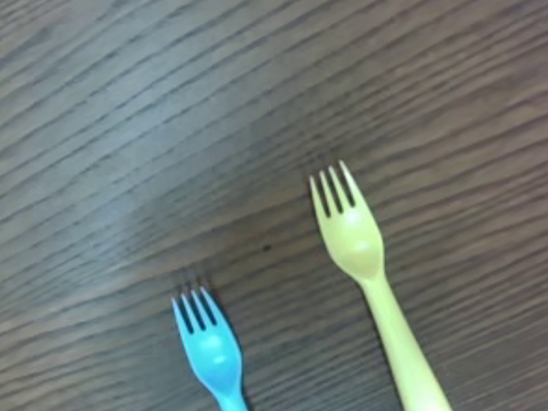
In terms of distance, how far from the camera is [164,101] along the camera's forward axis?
287 millimetres

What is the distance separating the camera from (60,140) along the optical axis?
0.924ft

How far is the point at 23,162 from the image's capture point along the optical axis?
280mm

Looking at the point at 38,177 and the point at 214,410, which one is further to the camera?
the point at 214,410

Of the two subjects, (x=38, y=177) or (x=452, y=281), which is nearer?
(x=38, y=177)

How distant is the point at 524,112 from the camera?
30.9 cm

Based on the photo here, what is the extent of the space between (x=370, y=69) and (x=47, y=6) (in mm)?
155

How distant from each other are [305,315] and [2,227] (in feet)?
0.51

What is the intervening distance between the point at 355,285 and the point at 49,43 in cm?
18.9

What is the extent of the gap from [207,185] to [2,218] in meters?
0.10

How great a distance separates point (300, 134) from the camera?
0.30 metres

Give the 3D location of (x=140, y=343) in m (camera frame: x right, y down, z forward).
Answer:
(-0.067, 0.069, 0.295)

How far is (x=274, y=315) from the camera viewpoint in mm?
302

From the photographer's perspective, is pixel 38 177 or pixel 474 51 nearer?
pixel 38 177

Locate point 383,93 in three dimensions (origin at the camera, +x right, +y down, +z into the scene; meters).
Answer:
(0.049, -0.051, 0.300)

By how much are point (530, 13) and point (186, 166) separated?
0.17 m

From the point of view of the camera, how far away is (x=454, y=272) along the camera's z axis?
1.021 ft

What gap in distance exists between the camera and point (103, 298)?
29.0 centimetres

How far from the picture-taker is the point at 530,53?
1.006 feet

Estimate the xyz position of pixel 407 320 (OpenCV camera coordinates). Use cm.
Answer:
(6.3, 5.7, 31.1)
